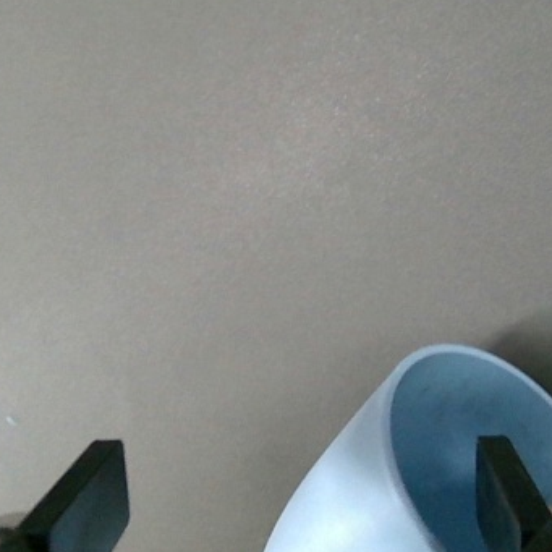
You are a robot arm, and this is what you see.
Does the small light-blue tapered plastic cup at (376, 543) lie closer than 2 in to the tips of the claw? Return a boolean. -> true
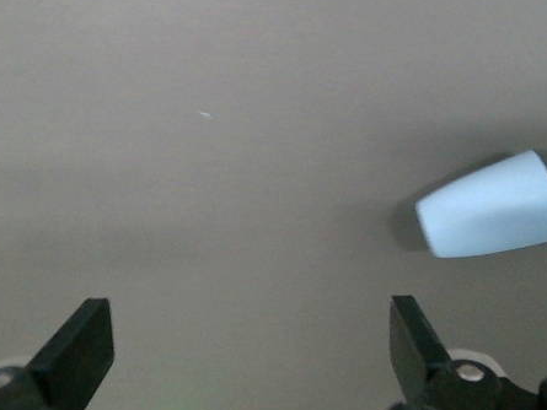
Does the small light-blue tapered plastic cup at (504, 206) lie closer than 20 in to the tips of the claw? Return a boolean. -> true
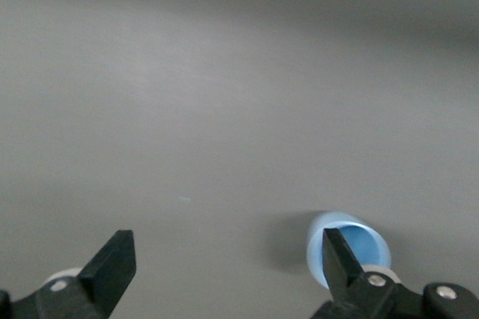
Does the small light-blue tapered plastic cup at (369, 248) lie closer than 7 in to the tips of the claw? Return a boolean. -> false
